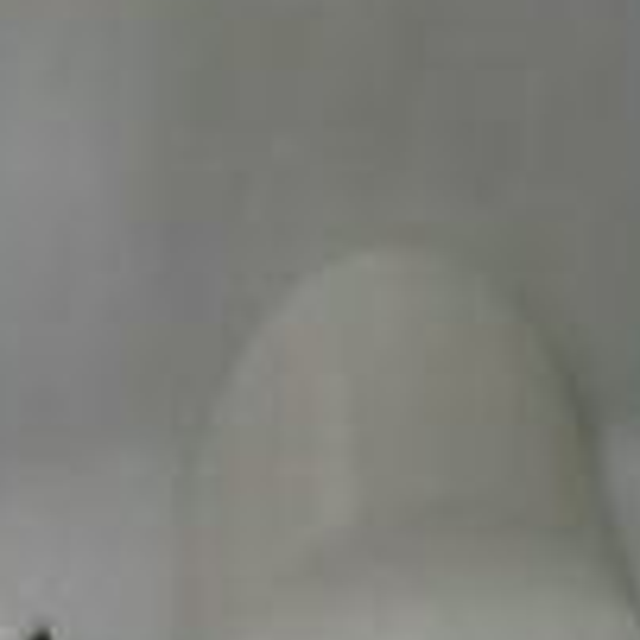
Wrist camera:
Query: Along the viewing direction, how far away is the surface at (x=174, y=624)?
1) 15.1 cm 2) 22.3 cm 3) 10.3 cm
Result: 3
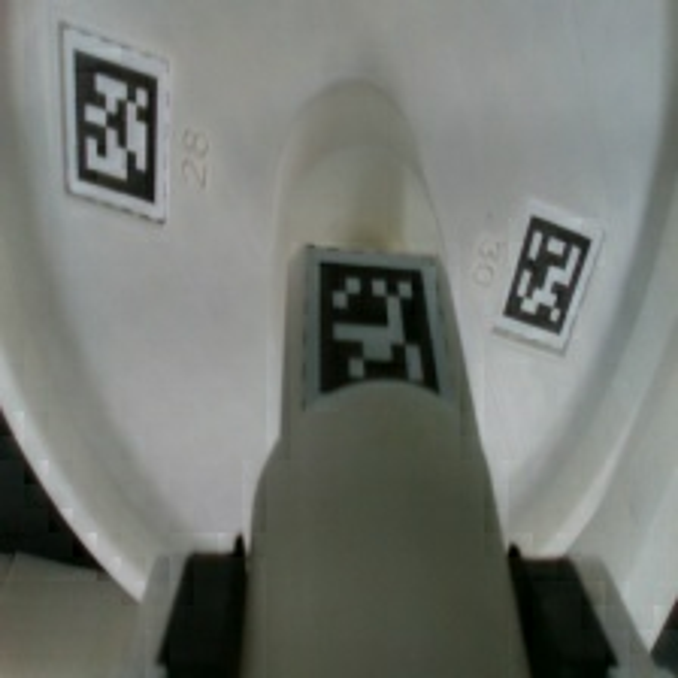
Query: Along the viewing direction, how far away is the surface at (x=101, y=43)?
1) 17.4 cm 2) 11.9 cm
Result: 2
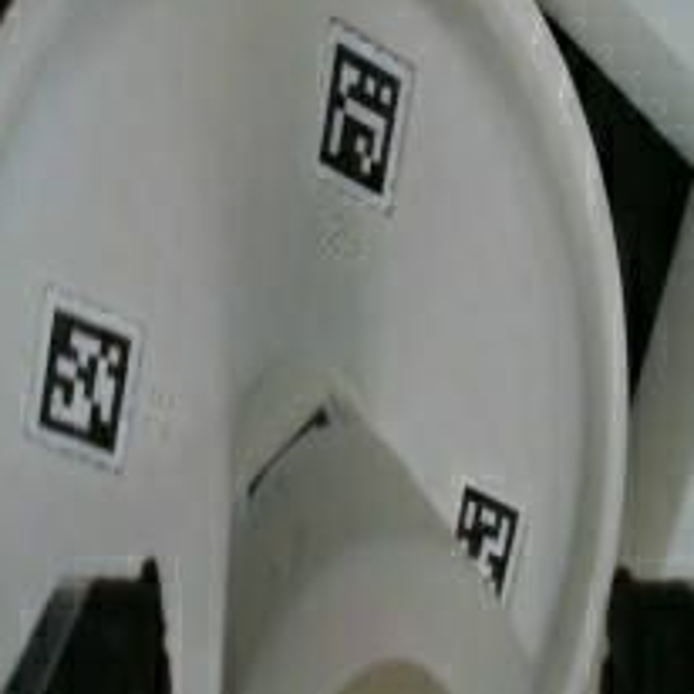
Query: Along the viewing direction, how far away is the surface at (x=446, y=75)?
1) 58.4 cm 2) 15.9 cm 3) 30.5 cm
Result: 2
